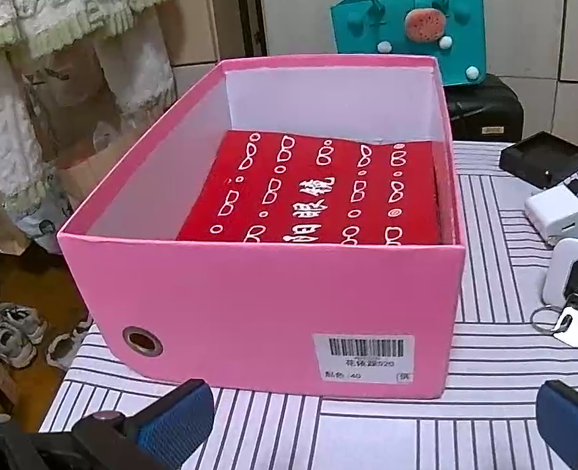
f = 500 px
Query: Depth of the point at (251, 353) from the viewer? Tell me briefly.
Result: The estimated depth of the point at (251, 353) from the camera is 26.6 centimeters.
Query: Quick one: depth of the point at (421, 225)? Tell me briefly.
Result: The point at (421, 225) lies at roughly 34.3 centimeters from the camera.
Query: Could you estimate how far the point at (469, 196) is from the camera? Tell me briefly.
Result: The point at (469, 196) lies at roughly 43.4 centimeters from the camera.
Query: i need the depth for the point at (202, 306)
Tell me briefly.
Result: From where the picture was taken, the point at (202, 306) is about 25.1 centimeters away.
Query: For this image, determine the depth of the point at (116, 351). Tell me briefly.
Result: In this image, the depth of the point at (116, 351) is roughly 29.7 centimeters.
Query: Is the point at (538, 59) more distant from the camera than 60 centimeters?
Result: Yep
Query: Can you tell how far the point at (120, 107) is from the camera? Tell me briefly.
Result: The point at (120, 107) is at a depth of 130.0 centimeters.
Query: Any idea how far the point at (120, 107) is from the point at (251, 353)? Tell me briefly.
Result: Measured in 3D, the distance from the point at (120, 107) to the point at (251, 353) is 120.1 centimeters.
